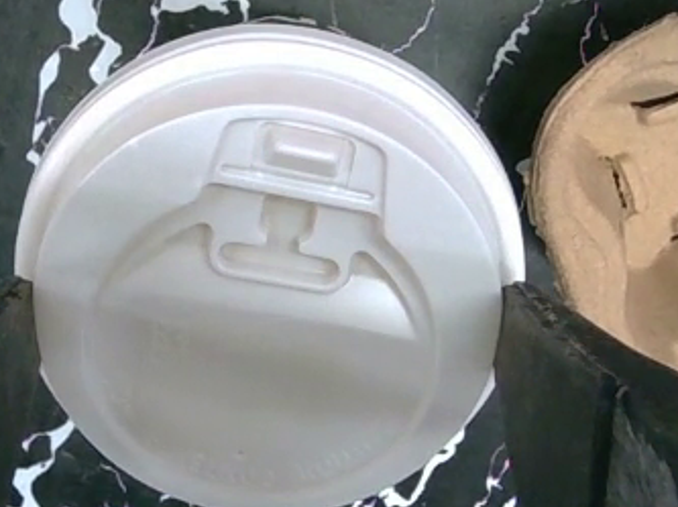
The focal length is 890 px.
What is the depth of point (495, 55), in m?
0.261
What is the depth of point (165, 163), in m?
0.142
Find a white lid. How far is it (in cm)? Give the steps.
Location: (269, 247)
Opposite edges: (195, 504), (334, 37)
Apparent size = √((334 - 195)² + (504 - 37)²) = 487 px
Real size ≈ 8.7 cm
Depth = focal length · real size / apparent size = 890 · 8.7 / 487 = 15.9 cm
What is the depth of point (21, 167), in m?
0.267
